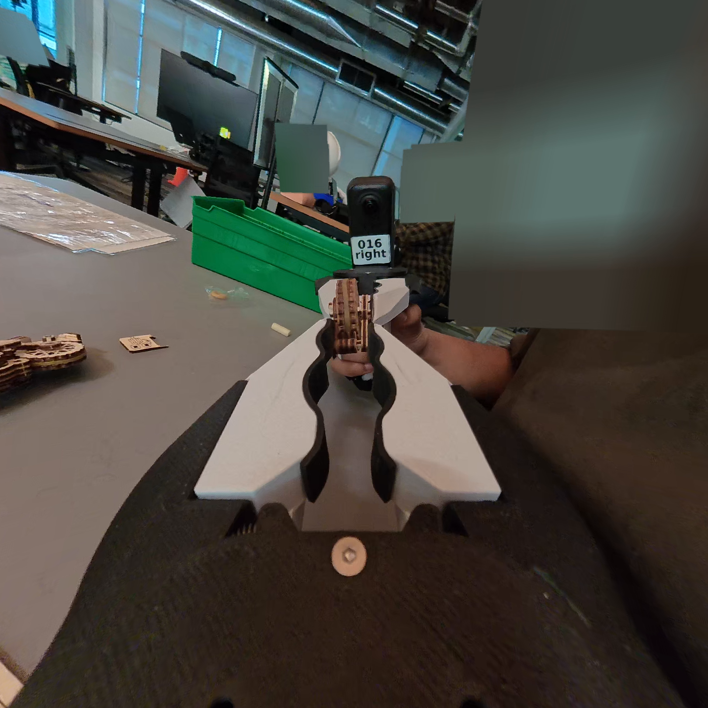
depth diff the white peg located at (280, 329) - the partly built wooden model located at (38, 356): 20.7 cm
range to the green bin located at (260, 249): 47.4 cm
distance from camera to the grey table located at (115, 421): 20.0 cm
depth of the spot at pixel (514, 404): 26.9 cm
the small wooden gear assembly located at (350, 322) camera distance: 14.4 cm
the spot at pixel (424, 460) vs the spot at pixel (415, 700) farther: the spot at pixel (424, 460)
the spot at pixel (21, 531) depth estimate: 13.6 cm
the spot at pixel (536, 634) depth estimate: 4.2 cm
